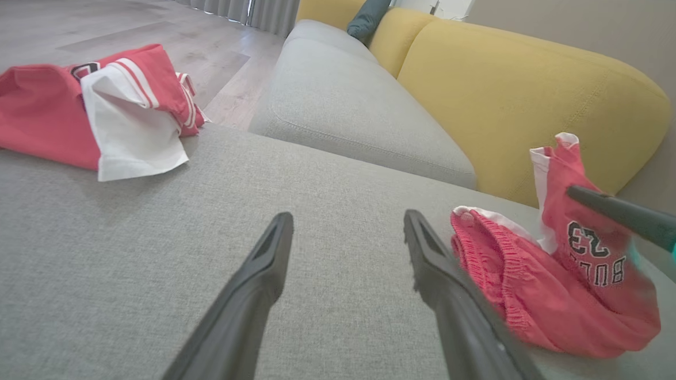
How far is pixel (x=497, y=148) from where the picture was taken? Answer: 71.8 cm.
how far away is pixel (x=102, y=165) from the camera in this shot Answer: 19.8 cm.
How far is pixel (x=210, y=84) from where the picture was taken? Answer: 148.4 cm.
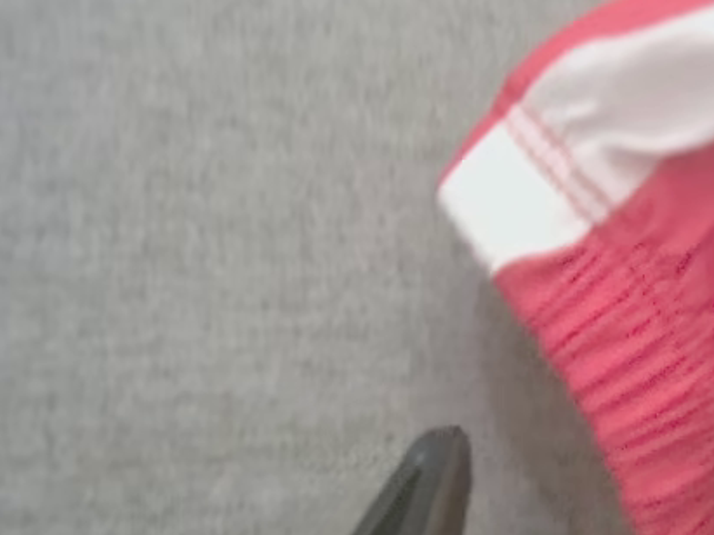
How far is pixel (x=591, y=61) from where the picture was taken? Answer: 10.2 cm.
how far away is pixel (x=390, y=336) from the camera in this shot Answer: 12.9 cm.
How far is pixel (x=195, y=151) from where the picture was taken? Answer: 14.4 cm.
